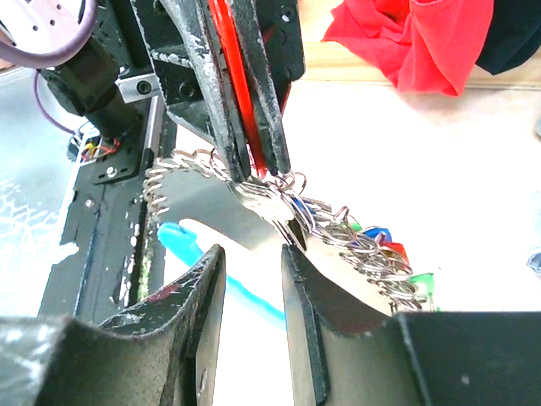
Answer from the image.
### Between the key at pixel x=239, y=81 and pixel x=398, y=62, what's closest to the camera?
the key at pixel x=239, y=81

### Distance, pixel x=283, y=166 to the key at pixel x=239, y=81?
approximately 22 millimetres

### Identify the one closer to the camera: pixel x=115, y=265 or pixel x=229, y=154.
pixel x=229, y=154

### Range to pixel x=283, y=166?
approximately 85 millimetres

